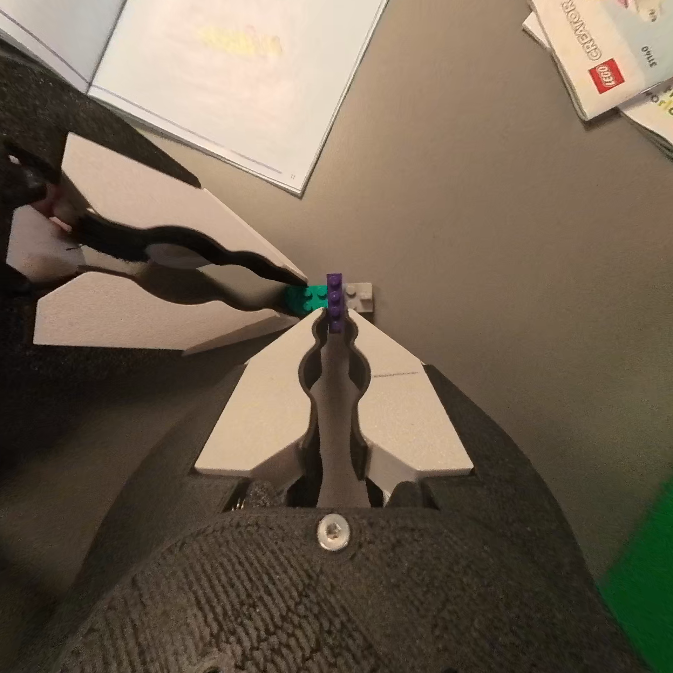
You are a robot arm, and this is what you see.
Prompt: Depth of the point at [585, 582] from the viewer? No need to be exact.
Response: About 47 mm

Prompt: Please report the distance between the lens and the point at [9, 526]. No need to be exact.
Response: About 160 mm

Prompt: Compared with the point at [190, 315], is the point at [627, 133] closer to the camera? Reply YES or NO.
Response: NO

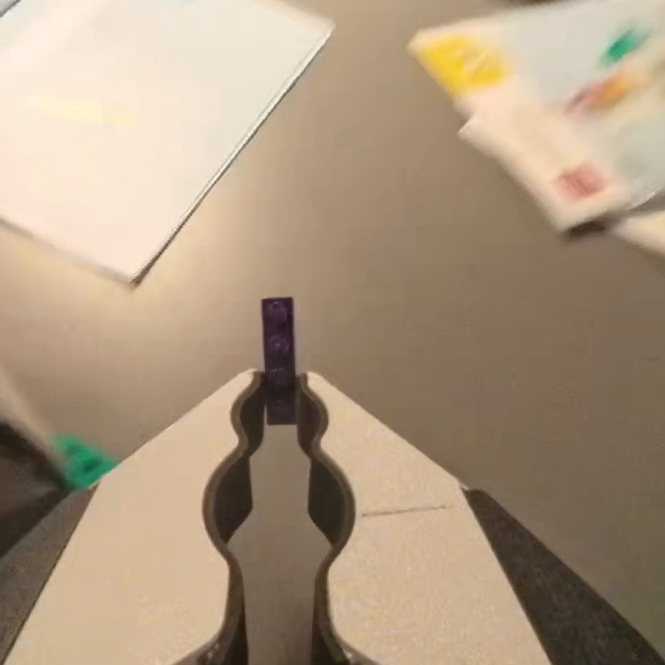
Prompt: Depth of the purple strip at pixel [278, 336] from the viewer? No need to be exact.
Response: About 148 mm

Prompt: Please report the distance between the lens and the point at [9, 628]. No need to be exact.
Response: About 65 mm

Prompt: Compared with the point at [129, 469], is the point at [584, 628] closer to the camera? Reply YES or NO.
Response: YES

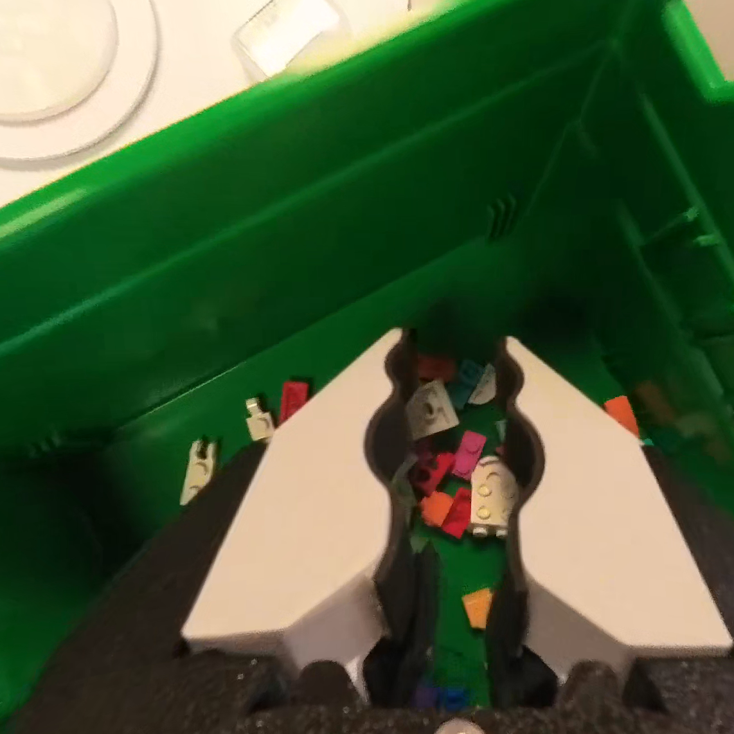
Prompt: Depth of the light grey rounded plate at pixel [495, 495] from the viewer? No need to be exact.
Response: About 168 mm

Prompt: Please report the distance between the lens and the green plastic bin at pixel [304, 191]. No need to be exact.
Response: About 113 mm

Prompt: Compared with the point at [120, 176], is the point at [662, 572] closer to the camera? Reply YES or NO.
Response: YES

